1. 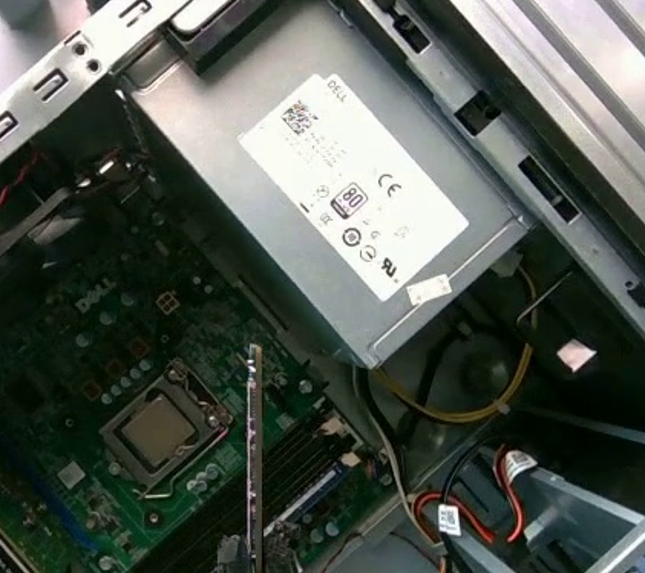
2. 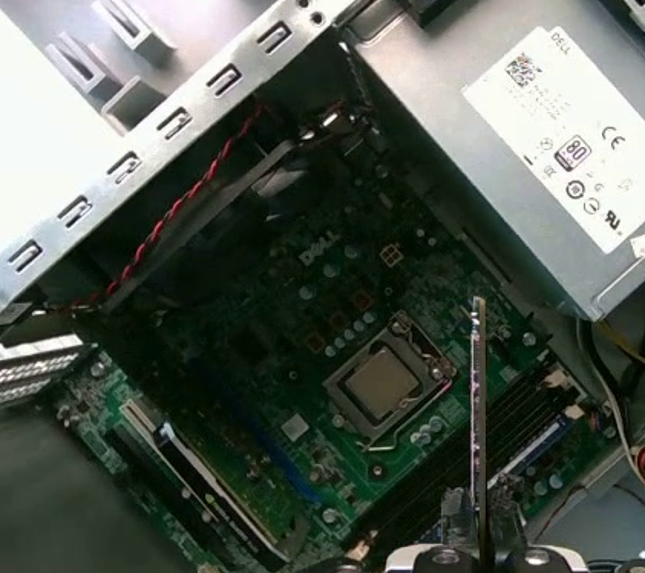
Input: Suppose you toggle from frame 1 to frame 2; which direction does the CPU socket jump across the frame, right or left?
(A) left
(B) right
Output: B
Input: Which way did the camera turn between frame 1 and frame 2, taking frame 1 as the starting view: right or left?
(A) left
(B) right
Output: A
